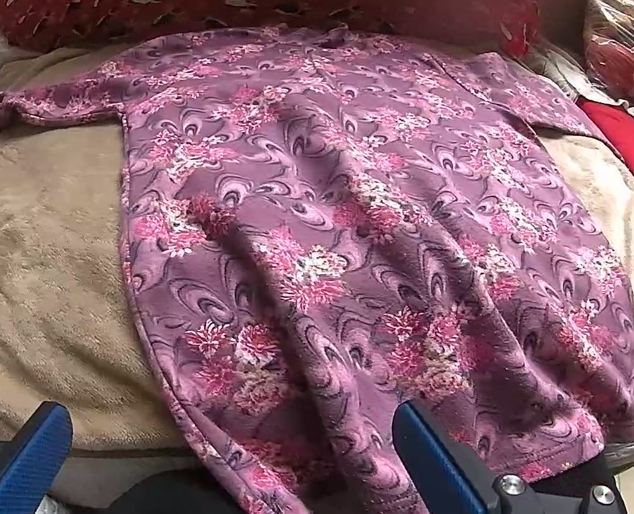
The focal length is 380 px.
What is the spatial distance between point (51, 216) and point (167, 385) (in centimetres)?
16.1

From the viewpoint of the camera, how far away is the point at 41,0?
431 mm

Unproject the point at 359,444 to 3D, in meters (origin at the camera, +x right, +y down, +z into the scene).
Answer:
(0.025, 0.091, 0.172)

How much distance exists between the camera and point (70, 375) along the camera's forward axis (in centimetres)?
18.2

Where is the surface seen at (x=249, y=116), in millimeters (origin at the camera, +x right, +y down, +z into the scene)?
(-53, -121, 309)

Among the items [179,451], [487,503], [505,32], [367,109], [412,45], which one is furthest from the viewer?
[505,32]

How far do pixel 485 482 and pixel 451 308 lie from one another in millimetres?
163

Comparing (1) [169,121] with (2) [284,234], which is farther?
(1) [169,121]

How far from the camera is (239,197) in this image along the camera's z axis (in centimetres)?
23.1

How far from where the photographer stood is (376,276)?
0.769 ft

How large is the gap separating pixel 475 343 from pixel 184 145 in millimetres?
252

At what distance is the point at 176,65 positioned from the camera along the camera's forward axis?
0.381 m

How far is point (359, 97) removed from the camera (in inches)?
14.29

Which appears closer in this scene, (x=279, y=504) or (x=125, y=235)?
(x=279, y=504)

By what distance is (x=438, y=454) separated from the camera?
0.084m

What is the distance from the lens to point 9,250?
0.684 feet

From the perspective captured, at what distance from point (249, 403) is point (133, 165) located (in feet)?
0.626

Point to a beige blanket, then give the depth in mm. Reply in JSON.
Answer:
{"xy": [2, 291], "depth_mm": 193}
